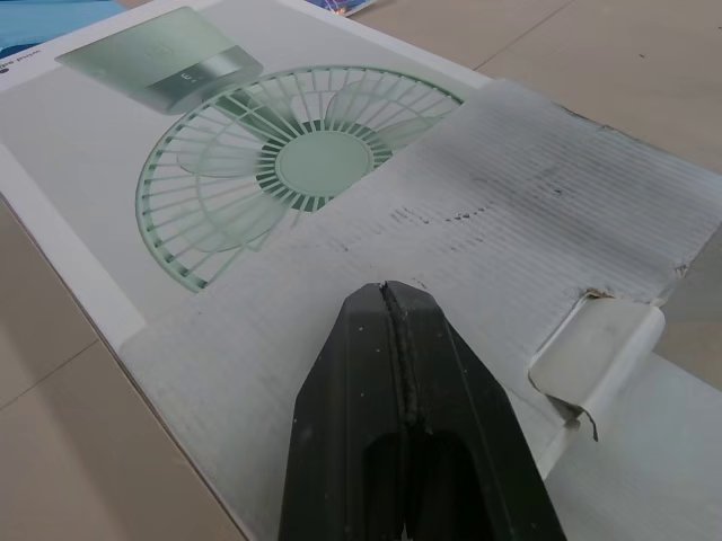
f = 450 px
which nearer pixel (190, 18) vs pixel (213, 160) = pixel (213, 160)
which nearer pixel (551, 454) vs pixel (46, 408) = pixel (551, 454)
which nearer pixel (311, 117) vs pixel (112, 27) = pixel (311, 117)
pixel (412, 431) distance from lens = 0.060 m
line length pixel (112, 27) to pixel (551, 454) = 0.227 m
